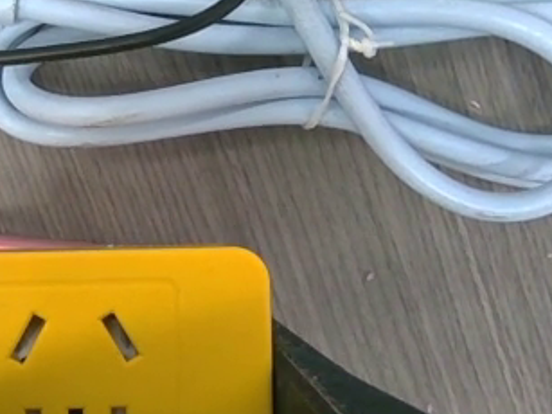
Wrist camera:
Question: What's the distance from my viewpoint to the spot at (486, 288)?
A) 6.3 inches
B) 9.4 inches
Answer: B

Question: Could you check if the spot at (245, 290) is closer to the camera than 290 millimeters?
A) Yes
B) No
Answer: A

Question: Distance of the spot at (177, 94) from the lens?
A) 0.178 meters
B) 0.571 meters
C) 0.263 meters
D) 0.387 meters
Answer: A

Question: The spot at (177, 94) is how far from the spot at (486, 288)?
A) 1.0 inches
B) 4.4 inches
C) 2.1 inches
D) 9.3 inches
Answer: B

